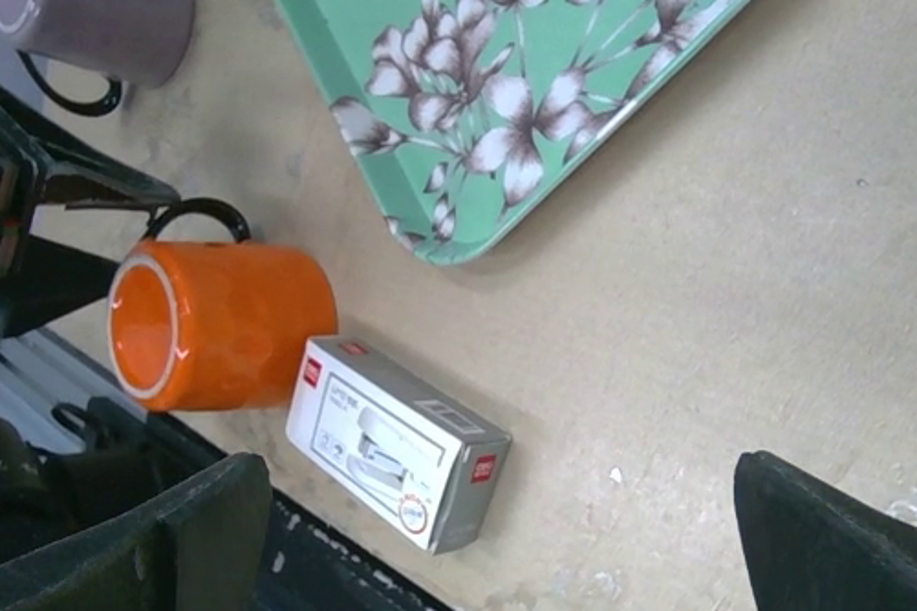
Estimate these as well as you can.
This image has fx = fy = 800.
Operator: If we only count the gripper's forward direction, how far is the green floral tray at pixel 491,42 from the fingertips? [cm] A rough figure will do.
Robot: 25
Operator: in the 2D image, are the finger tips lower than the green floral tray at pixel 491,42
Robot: yes
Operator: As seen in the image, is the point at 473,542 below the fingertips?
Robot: yes
